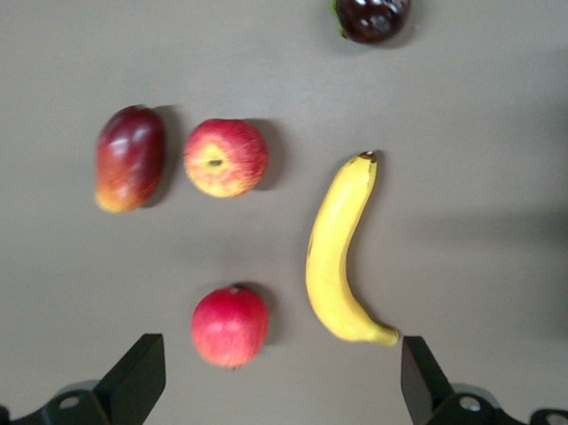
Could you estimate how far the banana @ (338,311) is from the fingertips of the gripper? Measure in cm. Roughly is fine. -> Looks like 23cm.
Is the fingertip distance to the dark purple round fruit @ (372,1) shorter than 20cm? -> nope
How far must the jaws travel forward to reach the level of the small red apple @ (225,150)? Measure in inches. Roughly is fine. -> 8in.
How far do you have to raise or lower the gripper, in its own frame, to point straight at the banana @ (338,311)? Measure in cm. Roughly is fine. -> Go 6cm down.
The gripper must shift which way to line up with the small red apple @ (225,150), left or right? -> Should be left.
